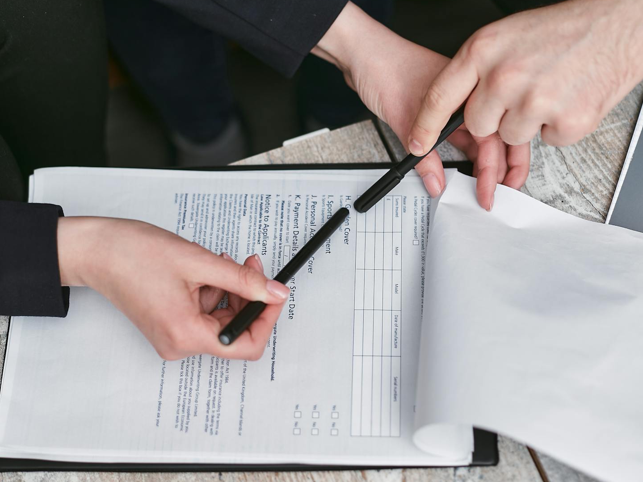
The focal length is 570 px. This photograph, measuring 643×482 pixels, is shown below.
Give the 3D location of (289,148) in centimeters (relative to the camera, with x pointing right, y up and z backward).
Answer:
(-4, 11, -68)

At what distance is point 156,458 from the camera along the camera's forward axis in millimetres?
509

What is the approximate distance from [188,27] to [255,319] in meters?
0.71

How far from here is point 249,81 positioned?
146cm

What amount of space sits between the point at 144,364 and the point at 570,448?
380 millimetres

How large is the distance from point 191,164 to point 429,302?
3.04 feet

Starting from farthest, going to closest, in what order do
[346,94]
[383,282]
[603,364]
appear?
[346,94], [383,282], [603,364]

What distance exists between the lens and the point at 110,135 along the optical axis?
1.43 metres

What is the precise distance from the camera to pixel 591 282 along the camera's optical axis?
544 millimetres

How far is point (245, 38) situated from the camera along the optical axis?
71cm

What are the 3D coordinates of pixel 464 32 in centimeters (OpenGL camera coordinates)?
(36, 53, -149)

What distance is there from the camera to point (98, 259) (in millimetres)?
539

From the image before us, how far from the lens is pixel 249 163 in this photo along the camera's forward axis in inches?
26.4

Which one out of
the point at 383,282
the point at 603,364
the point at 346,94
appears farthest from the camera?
the point at 346,94

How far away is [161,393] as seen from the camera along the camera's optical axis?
1.75 feet

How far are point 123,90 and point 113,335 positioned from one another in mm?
1094

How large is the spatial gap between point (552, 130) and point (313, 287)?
0.93 feet

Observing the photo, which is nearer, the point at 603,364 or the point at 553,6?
the point at 603,364

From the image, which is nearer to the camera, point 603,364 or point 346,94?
point 603,364

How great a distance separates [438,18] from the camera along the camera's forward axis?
152 cm

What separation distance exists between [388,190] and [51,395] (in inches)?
15.7

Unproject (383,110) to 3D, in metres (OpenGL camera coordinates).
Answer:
(0.07, 0.16, -0.69)

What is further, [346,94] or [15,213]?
[346,94]
